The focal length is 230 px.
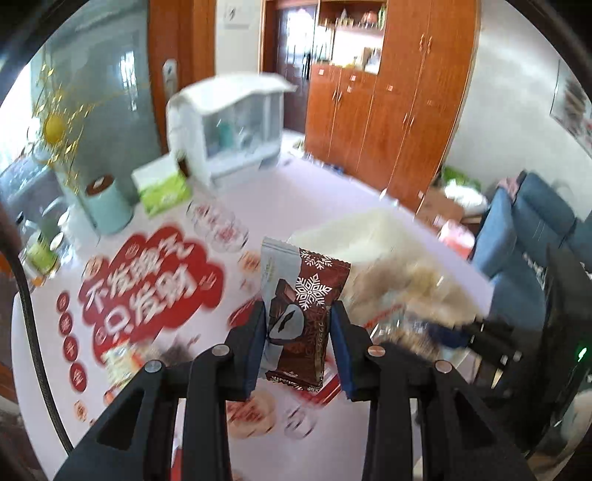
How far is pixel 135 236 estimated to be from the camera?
1.474ft

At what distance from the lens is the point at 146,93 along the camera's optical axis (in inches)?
15.39

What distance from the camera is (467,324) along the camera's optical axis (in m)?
0.141

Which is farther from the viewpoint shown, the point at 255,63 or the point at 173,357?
the point at 255,63

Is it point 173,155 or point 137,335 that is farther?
point 173,155

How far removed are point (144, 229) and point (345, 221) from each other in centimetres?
46.2

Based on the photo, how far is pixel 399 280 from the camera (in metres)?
0.355

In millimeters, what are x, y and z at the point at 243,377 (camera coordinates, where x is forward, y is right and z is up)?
(70, -18, -44)

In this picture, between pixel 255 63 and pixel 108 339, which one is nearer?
pixel 108 339

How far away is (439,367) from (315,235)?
0.322 metres

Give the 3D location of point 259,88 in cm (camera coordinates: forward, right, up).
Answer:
(42.9, -8.1, 37.9)

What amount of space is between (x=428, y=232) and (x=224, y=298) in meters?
0.509

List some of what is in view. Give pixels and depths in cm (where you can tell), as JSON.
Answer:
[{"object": "mint-green canister", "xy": [107, 205], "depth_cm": 39.7}, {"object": "pinkish tablecloth", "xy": [296, 192], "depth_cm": 58.7}, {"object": "blue sofa", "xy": [533, 229]}]

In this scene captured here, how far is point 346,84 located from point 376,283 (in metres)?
1.893

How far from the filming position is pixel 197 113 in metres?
0.384

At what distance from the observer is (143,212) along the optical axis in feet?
1.664

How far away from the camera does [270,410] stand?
0.253 m

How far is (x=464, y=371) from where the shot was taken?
28.0cm
